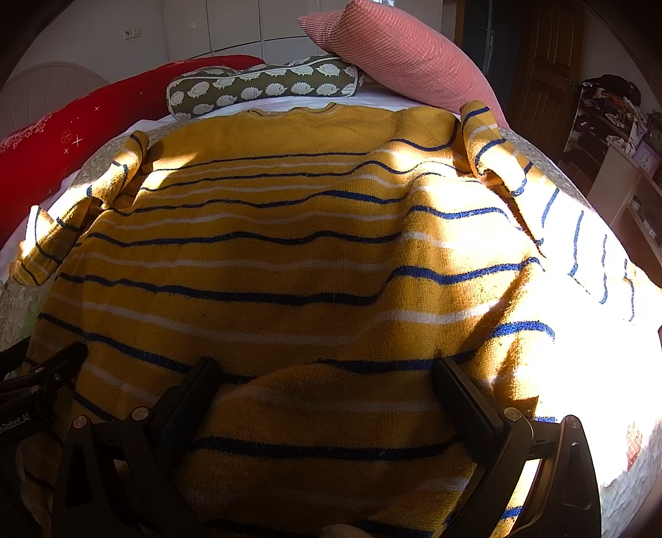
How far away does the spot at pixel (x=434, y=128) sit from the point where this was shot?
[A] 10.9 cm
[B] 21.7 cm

B

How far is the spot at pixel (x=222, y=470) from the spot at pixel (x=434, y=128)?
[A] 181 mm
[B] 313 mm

B

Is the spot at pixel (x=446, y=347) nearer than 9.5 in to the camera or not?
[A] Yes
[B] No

A

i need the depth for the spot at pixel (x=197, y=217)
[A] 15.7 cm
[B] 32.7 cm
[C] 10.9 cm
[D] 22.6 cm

A

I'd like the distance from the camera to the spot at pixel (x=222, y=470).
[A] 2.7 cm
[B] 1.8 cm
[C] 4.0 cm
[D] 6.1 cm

D

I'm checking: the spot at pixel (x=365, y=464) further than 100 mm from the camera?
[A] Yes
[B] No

B

